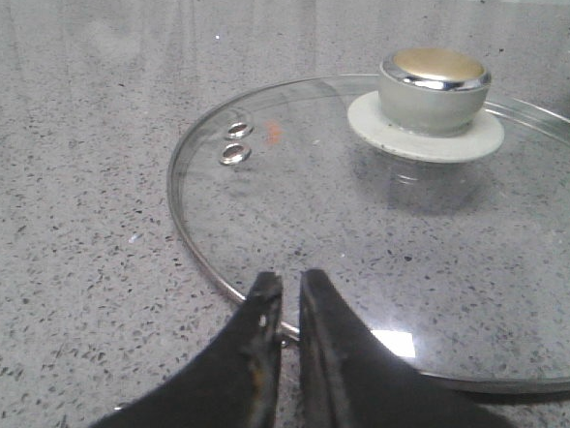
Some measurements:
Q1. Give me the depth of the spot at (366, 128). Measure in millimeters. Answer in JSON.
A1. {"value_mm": 217}

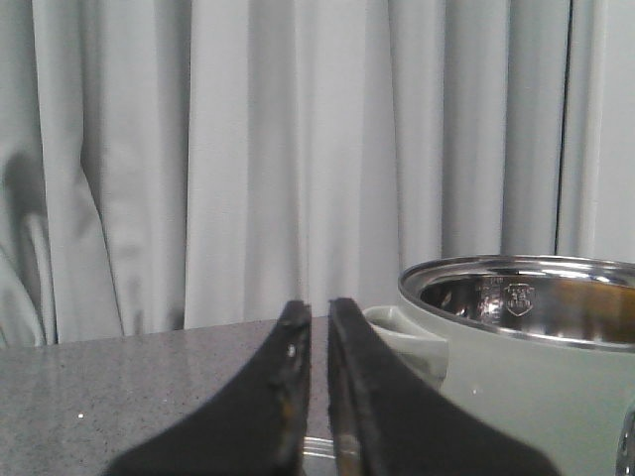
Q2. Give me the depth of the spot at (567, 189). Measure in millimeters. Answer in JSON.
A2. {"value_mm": 859}

